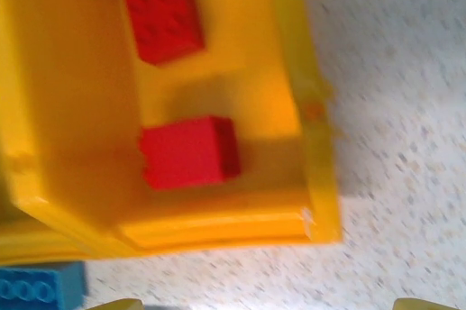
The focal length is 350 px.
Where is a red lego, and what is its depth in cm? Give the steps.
Pixel: (189, 153)
Opposite edges: (146, 160), (236, 146)
Size in the image = sqrt((236 - 146)^2 + (160 - 146)^2) = 91 px
True size: about 4.6 cm
Depth = focal length * true size / size in the image = 350 * 4.6 / 91 = 17.7 cm
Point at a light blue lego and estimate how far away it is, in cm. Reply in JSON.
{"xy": [42, 289], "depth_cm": 22.4}
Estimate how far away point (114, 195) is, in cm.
17.7
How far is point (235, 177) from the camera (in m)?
0.198
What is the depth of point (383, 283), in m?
0.188
